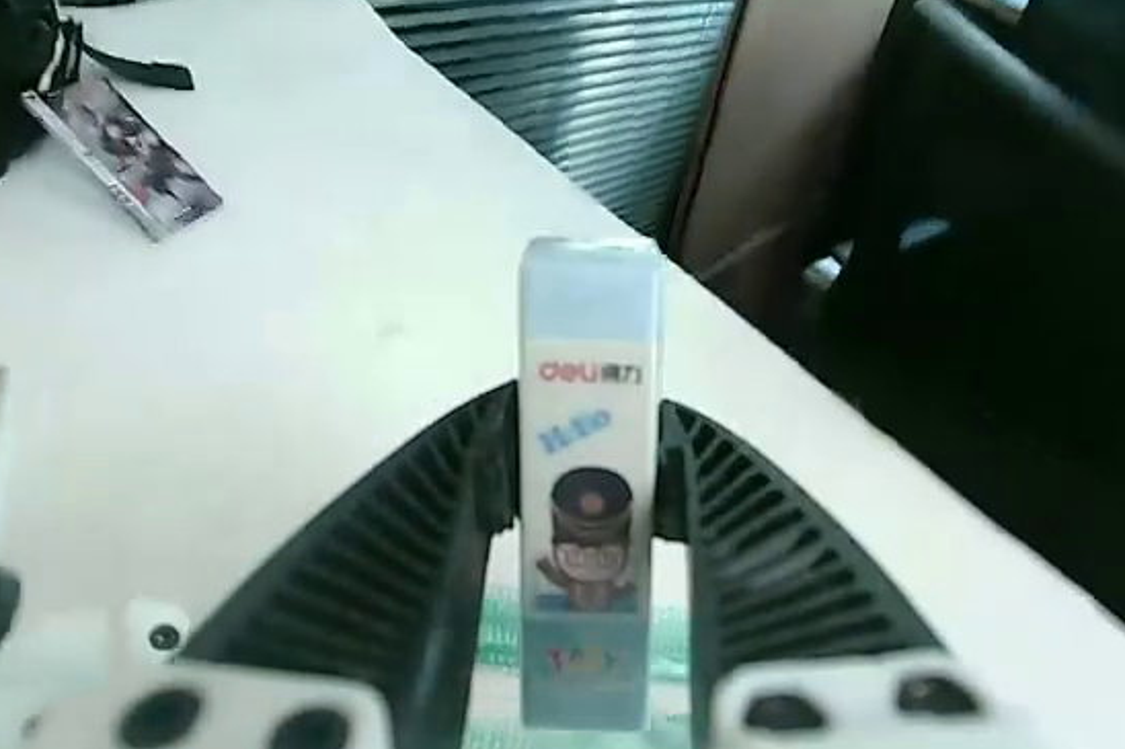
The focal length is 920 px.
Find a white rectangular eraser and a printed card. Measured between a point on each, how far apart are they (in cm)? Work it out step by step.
White rectangular eraser: at (592, 333), depth ≈ 12.1 cm
Printed card: at (126, 159), depth ≈ 51.0 cm
Offset in the image plane ≈ 27.7 cm
Depth offset = 51.0 − 12.1 = 38.9 cm
Distance = √(offset in the image plane² + depth offset²) = √(27.7² + 38.9²) = 47.8 cm
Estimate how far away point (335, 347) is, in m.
0.477
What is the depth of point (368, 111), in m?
0.658
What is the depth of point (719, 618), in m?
0.089
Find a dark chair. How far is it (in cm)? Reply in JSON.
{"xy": [1095, 290], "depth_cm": 65.6}
